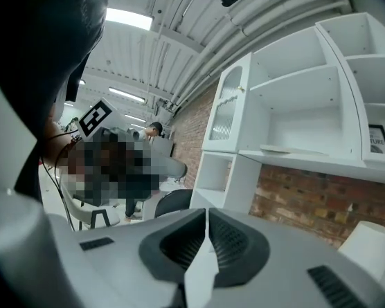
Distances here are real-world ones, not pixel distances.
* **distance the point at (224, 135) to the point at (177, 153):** 194.3 cm.
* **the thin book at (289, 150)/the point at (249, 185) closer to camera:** The thin book at (289, 150).
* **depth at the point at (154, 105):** 394.5 cm.
